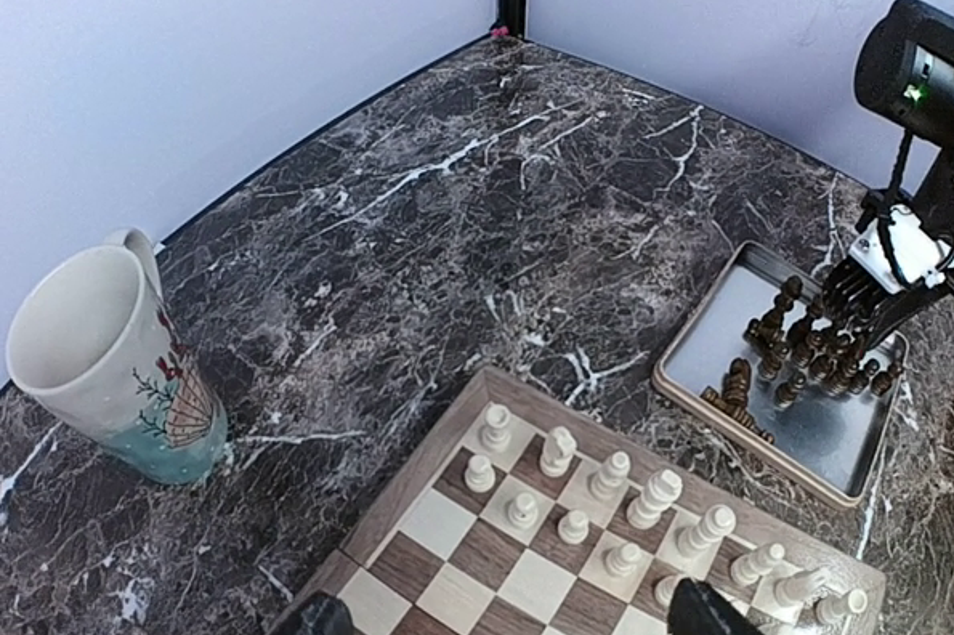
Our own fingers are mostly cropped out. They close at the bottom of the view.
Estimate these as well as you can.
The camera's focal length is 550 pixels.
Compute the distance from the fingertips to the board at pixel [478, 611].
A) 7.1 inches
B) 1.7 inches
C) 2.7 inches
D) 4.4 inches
A

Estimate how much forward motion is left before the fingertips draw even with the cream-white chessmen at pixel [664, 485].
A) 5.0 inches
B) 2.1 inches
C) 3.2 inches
A

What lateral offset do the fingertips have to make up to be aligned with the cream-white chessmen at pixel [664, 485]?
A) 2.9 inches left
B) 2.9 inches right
B

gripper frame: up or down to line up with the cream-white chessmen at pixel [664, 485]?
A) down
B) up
A

